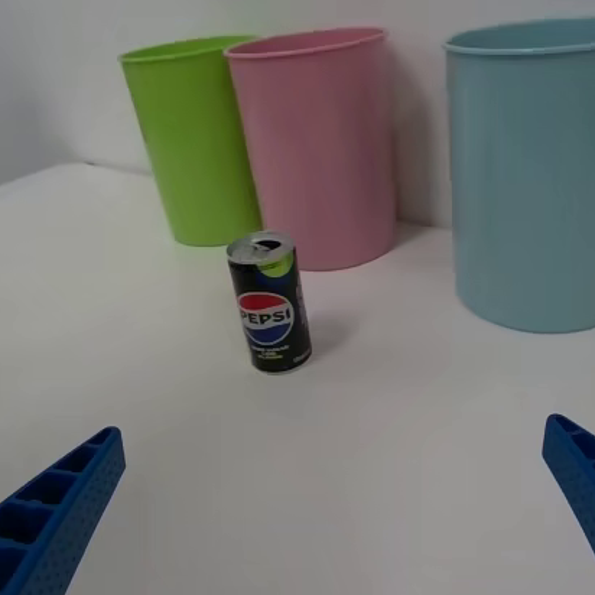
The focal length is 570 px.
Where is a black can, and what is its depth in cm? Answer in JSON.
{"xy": [265, 275], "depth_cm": 41.2}
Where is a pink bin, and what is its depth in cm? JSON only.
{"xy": [318, 136], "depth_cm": 52.7}
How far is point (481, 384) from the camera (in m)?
0.417
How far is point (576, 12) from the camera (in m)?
0.480
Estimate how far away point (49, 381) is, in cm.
48.3
